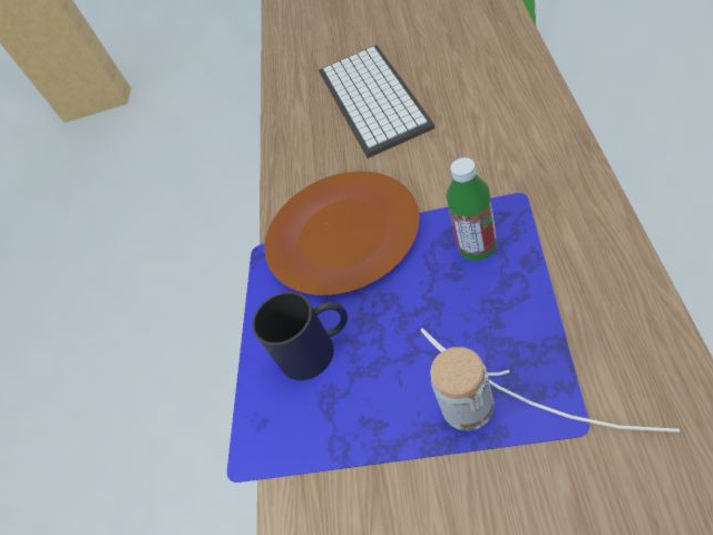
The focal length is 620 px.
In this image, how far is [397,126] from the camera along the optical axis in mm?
1090

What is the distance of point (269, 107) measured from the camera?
4.131 ft

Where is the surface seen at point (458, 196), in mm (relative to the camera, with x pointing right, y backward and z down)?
(131, -798, -91)

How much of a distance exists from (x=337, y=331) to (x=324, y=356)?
3.8 centimetres

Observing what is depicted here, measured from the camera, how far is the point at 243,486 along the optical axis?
1667 mm

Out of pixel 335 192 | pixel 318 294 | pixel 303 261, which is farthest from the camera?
pixel 335 192

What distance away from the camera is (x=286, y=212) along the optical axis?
1034 mm

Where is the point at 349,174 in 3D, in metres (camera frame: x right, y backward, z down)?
(-0.012, -1.047, -0.157)

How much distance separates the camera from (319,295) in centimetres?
92.4

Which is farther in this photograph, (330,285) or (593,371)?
(330,285)

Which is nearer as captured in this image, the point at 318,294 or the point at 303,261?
the point at 318,294

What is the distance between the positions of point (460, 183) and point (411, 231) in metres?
0.16

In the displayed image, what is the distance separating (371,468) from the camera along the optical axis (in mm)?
744

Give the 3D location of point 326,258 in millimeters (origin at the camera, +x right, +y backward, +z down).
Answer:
(-45, -960, -15)

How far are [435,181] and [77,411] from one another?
4.963 feet

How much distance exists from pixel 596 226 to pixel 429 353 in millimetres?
301

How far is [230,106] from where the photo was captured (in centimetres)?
279.2

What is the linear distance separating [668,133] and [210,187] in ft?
5.49

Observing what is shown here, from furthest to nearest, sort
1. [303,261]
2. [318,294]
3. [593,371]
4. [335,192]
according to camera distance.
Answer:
1. [335,192]
2. [303,261]
3. [318,294]
4. [593,371]

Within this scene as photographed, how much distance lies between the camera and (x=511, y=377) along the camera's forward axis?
763 mm

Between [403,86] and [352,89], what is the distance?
0.10 metres

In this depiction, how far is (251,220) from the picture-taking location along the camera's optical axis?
7.538 ft
